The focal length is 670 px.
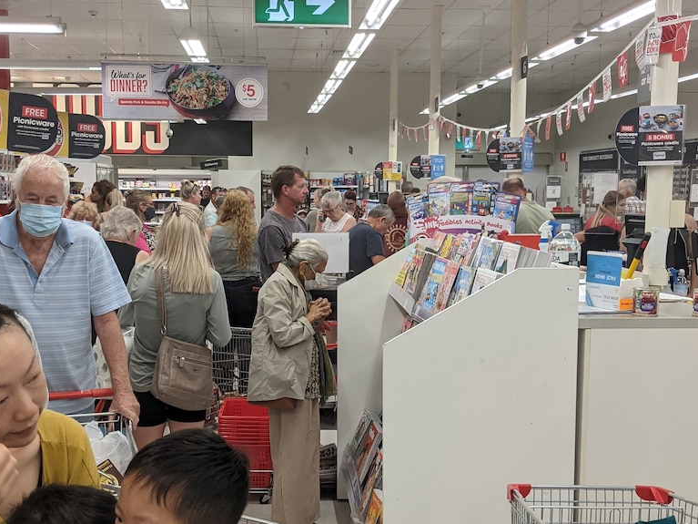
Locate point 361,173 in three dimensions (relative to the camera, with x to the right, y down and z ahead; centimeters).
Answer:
(36, -249, 1900)

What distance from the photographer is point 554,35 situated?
14832 mm

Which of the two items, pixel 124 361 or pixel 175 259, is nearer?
pixel 124 361

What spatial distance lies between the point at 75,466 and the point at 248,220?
427 cm

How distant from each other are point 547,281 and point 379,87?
18454 millimetres

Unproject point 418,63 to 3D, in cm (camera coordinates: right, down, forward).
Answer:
(191, -547, 1857)

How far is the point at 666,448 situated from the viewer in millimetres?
2675

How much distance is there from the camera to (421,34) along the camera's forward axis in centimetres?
1494

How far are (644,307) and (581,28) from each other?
6.98 meters

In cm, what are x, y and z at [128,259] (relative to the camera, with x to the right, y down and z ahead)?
(-157, -2, 483)

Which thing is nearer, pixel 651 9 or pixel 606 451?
pixel 606 451

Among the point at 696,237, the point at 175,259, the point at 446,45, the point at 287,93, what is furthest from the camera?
the point at 287,93

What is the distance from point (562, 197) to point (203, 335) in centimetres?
2109

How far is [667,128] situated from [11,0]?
10998 millimetres

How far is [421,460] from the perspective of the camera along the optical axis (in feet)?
8.71

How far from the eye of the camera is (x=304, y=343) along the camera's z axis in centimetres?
359

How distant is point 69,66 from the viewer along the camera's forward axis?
456 inches

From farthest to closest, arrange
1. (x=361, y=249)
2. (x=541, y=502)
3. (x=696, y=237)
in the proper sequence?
(x=361, y=249)
(x=696, y=237)
(x=541, y=502)

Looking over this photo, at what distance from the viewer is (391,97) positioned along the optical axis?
1714 cm

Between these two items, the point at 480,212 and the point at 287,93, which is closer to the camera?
the point at 480,212

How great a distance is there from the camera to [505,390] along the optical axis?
2642 mm

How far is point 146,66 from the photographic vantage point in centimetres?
1022

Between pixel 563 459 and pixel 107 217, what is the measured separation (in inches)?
144
